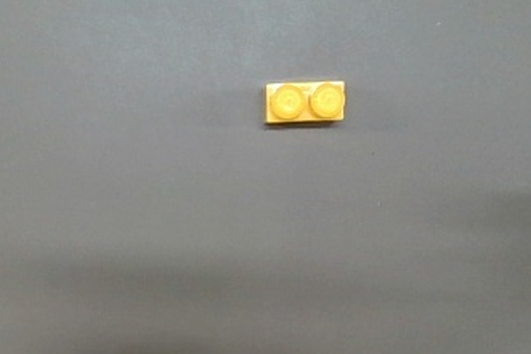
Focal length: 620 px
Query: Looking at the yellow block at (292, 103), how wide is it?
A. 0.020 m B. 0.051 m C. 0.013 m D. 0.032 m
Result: D
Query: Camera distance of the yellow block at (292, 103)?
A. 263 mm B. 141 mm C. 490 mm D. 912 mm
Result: C
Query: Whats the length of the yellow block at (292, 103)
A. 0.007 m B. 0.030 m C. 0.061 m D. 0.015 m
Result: C
